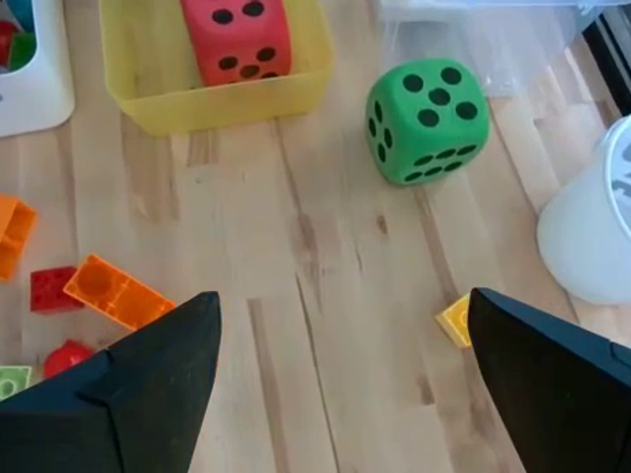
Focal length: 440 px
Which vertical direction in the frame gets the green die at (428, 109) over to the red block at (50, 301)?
down
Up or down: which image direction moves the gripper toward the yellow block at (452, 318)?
down
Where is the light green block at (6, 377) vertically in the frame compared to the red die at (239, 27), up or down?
down
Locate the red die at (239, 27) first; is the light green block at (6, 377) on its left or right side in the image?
left
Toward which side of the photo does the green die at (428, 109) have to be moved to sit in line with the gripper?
left
